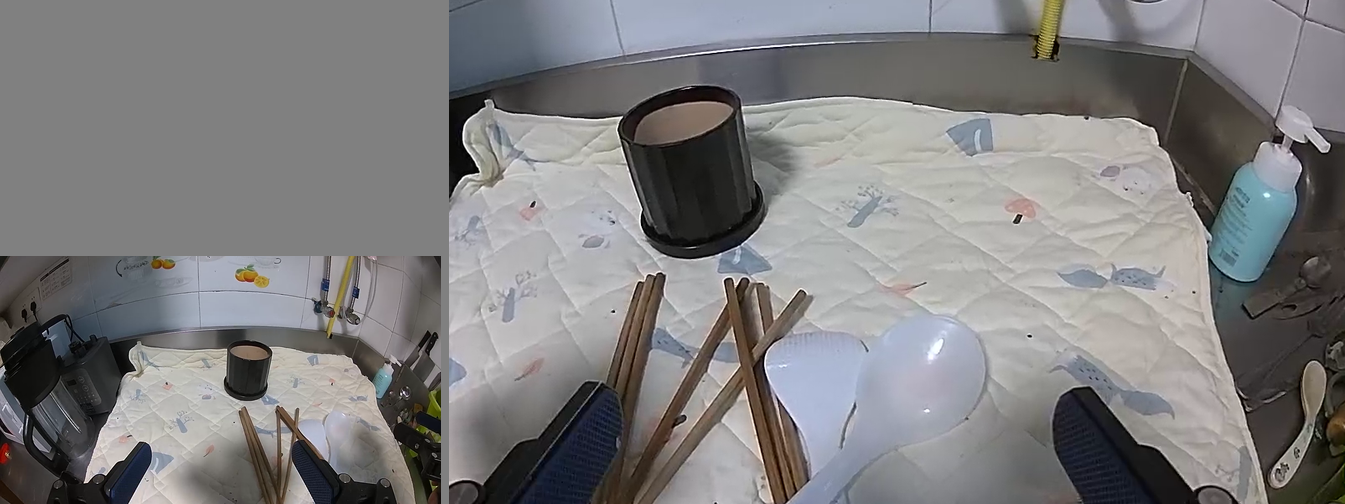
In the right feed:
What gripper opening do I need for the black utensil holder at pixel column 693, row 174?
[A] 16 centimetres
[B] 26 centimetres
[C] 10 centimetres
C
